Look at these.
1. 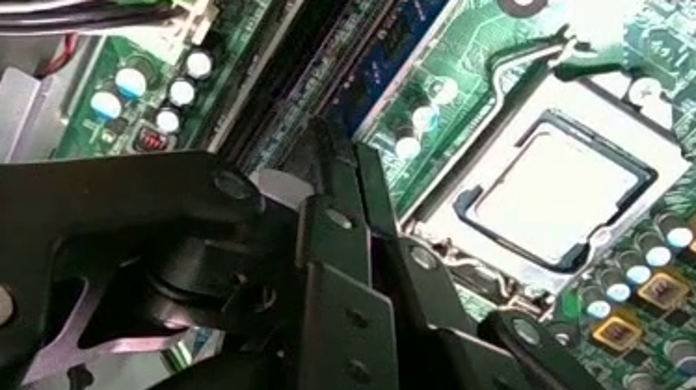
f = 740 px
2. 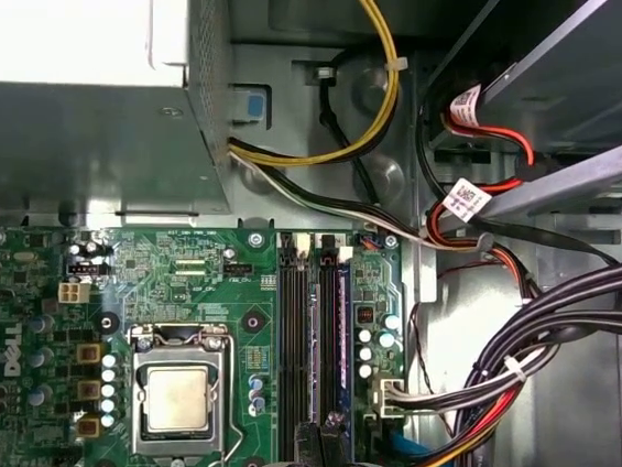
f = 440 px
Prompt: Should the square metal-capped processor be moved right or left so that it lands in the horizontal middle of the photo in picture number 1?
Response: Left

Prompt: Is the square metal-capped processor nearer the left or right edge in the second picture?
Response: Left

